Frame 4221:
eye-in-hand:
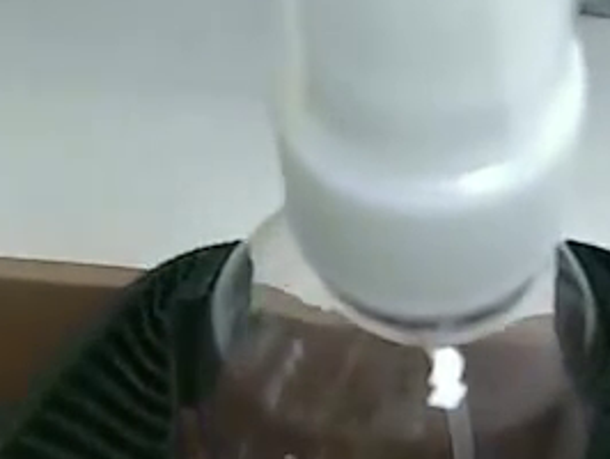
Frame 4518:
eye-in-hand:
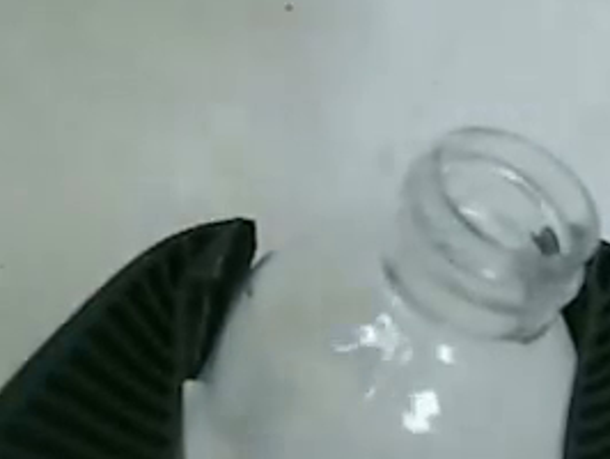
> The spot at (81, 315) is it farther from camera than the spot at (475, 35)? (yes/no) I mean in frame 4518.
no
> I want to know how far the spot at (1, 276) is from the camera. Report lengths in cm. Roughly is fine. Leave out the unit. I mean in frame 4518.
20
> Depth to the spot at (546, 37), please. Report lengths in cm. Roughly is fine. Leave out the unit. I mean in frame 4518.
17
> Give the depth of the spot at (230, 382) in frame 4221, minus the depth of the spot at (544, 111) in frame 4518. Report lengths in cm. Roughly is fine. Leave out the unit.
-6
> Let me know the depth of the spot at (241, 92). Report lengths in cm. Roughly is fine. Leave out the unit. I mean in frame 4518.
18
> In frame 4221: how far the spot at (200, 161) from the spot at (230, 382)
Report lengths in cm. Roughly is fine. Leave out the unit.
15
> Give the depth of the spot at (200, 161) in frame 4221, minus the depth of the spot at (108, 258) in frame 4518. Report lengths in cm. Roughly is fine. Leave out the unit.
6
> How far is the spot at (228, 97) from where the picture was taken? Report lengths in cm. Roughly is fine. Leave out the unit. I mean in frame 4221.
27
